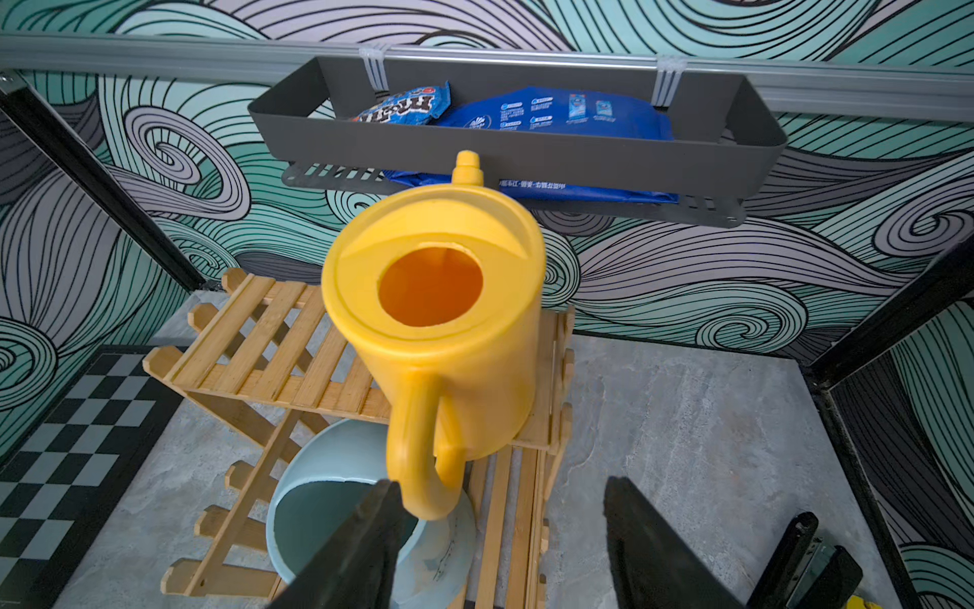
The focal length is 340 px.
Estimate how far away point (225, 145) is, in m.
0.486
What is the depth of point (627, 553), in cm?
8.3
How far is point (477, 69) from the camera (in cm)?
32.9
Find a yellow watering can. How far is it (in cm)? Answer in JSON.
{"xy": [434, 265], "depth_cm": 16.0}
